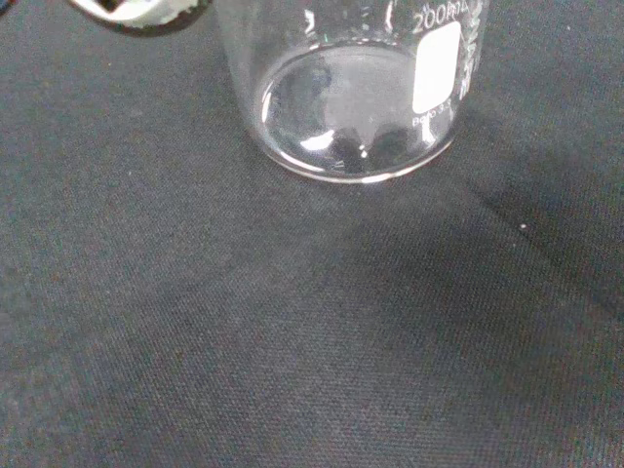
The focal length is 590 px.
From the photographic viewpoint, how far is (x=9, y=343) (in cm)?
12.4

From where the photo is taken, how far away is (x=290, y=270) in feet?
0.425

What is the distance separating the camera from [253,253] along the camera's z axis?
0.439 feet

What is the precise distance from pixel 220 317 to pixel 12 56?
12.0 cm

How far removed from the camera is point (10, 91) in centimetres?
17.5

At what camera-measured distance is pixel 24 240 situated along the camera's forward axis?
141mm

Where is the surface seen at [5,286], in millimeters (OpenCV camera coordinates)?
(-68, 11, 133)

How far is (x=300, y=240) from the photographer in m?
0.135

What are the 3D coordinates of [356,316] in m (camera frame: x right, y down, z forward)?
(0.008, 0.017, 0.122)

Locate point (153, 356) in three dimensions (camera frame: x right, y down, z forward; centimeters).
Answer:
(-3.2, 2.4, 12.0)

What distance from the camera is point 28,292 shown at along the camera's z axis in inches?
5.17

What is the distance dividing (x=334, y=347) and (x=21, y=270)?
73mm

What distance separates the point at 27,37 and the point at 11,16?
1.5cm

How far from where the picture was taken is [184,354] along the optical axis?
0.120m

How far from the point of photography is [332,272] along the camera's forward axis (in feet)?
0.421

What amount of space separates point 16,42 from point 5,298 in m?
0.099
